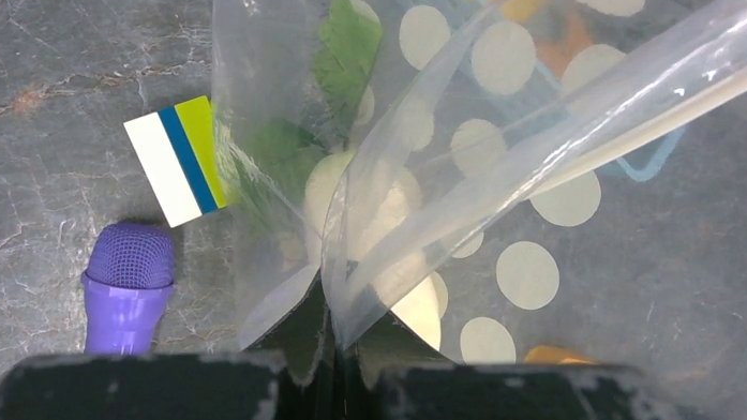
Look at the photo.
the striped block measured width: 4.0 cm
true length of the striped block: 6.3 cm
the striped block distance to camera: 26.4 cm
